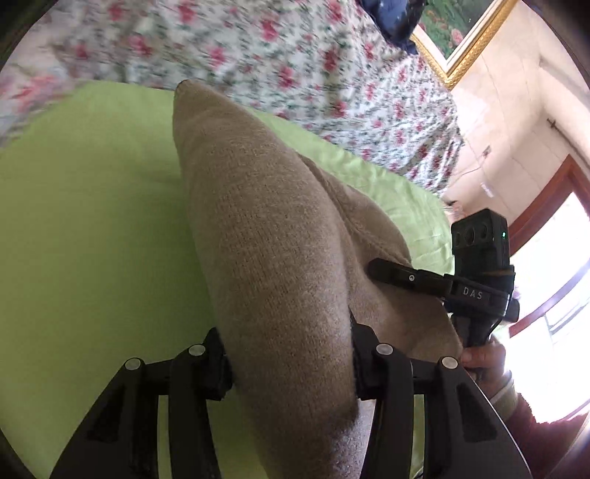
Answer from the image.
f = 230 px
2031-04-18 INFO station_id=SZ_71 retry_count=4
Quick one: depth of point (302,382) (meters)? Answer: 0.069
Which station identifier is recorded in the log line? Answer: The recorded station identifier is SZ_71.
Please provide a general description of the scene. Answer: The photograph shows an indoor space in which a brownish-beige piece of fabric is raised above a green surface. Floral-patterned fabric lies beyond it, and part of a gold-framed picture is visible near the top. On the right, a person's hand holds a black device near a bright opening with a brown frame.
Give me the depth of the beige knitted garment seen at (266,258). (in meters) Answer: 0.085
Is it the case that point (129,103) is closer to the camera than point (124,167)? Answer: No
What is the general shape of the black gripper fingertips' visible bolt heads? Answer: Round
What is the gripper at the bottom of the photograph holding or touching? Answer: A piece of soft fabric
